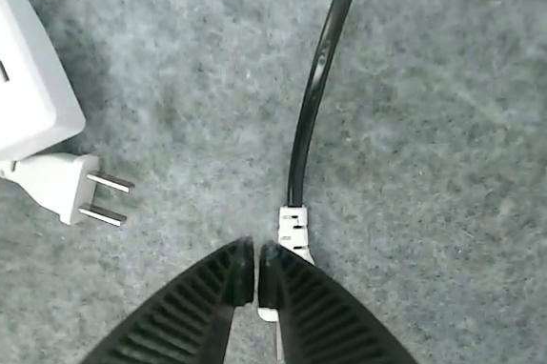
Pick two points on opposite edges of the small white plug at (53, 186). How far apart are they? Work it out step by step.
True size ~ 1.9 cm
Endpoints: (52, 211), (55, 154)
Apparent size = sqrt((55 - 52)**2 + (211 - 154)**2) = 57 px
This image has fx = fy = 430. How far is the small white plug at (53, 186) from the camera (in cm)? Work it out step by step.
Distance = focal length * true size / apparent size = 430 * 1.9 / 57 = 14.3 cm
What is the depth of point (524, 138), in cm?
14.6
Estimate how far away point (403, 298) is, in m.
0.160
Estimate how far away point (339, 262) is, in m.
0.157
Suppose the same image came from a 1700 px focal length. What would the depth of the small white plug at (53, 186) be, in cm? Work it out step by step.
Distance = focal length * true size / apparent size = 1700 * 1.9 / 57 = 56.7 cm
